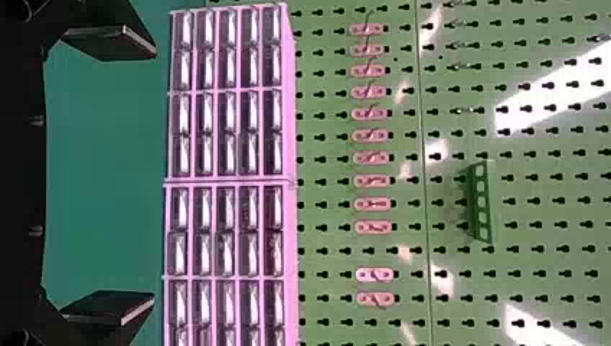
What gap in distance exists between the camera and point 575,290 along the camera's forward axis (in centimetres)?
62.4

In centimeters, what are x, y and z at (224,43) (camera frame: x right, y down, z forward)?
(-15.3, -24.4, 57.2)

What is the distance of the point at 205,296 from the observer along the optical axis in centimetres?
52.9

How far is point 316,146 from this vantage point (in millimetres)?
695

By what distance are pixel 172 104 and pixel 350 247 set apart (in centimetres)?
45.5

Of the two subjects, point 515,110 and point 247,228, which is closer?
point 247,228

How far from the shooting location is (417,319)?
64.2 centimetres

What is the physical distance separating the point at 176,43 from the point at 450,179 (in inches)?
24.08

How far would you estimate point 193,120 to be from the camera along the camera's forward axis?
562 mm

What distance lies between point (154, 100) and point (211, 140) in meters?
0.115

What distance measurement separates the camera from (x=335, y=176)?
0.686m

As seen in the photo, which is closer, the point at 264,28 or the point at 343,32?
the point at 264,28

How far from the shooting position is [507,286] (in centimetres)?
63.5

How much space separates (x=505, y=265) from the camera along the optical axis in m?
0.639

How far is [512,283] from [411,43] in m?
0.556

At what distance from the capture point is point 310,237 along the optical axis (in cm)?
67.8

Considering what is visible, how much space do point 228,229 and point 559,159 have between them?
690mm

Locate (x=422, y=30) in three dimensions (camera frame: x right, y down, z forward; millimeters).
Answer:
(262, -328, 698)

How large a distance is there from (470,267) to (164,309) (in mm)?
598

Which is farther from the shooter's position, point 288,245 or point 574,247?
point 574,247

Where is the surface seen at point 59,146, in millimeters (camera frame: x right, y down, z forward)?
(-279, -33, 347)
